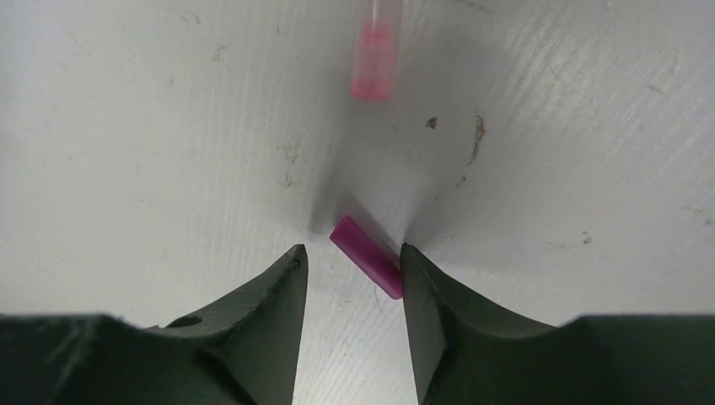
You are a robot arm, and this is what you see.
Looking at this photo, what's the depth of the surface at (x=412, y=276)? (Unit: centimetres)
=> Looks like 10.6 cm.
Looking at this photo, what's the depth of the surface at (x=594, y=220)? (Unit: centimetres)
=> Looks like 12.8 cm.
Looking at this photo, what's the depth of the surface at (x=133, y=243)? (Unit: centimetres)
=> Looks like 18.6 cm.
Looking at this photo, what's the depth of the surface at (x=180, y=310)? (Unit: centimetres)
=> Looks like 20.7 cm.
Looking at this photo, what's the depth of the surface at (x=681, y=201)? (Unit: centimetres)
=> Looks like 11.9 cm.
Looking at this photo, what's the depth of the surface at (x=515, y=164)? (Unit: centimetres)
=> Looks like 12.4 cm.
